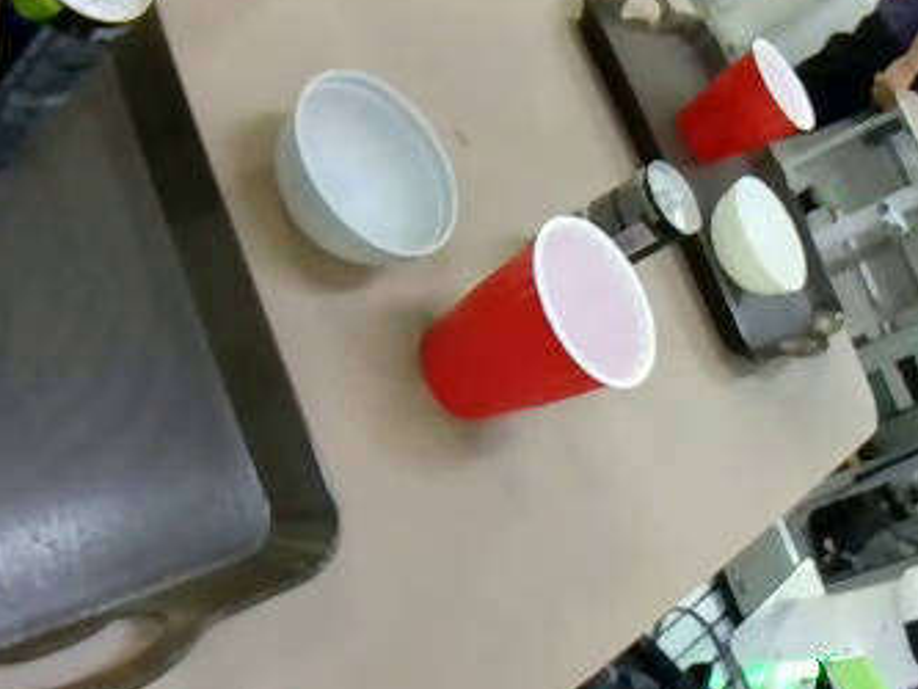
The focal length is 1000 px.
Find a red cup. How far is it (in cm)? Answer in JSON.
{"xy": [558, 326], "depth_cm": 52.0}
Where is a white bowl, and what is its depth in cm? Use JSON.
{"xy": [368, 186], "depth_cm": 57.3}
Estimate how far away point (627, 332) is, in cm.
54.5
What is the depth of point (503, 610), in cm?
53.4
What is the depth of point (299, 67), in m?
0.584
